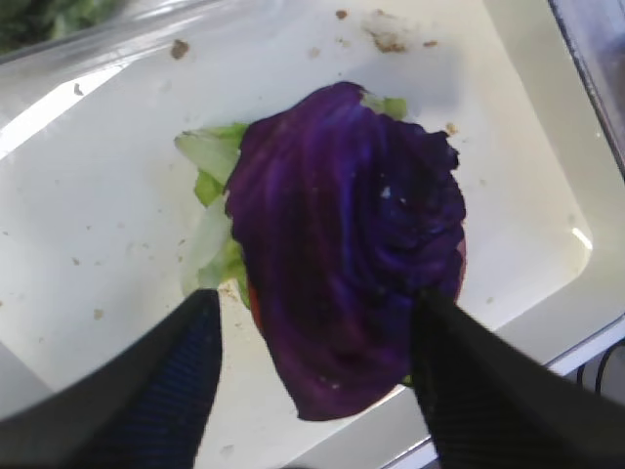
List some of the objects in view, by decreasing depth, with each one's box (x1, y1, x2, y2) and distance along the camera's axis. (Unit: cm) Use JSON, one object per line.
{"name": "white plastic tray", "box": [0, 0, 625, 469], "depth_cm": 18.5}
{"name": "clear plastic container", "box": [0, 0, 245, 69], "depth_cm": 16.7}
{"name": "green lettuce leaf", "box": [175, 123, 250, 308], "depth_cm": 15.8}

